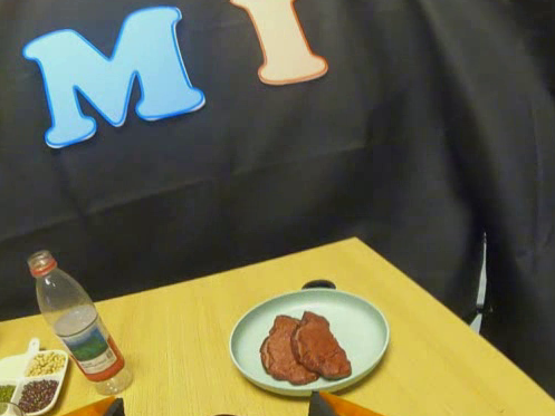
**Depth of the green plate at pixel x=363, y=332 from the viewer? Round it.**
roughly 42 centimeters

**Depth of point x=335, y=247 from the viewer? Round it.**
roughly 70 centimeters

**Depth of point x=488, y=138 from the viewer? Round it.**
roughly 69 centimeters

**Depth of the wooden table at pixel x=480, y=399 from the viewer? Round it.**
roughly 28 centimeters

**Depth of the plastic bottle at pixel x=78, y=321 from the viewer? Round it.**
roughly 33 centimeters

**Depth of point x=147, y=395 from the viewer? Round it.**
roughly 36 centimeters

